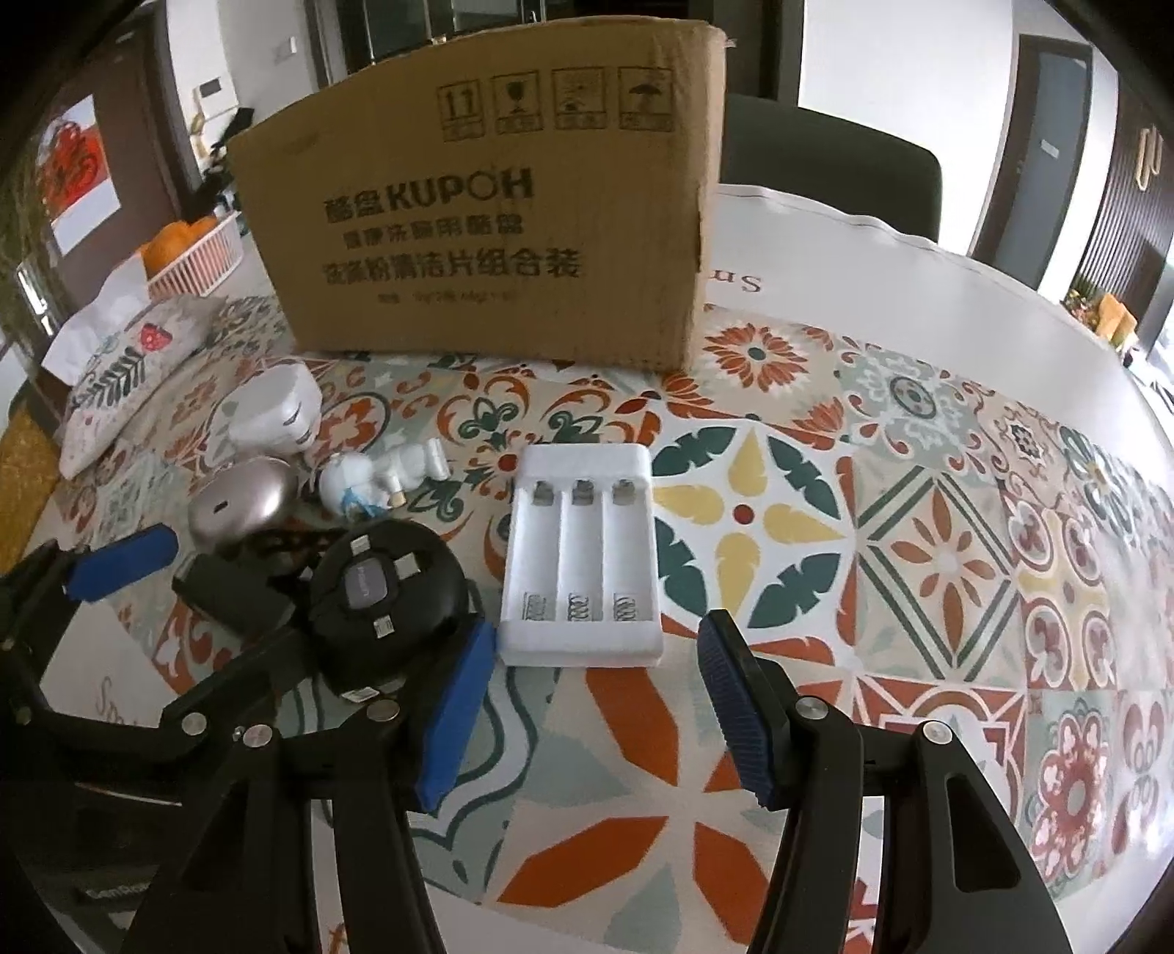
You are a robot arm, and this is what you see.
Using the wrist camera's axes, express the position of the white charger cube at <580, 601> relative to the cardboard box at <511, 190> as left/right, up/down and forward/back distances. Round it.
3 centimetres right, 14 centimetres down, 0 centimetres back

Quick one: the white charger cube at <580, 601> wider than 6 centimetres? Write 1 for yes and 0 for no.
0

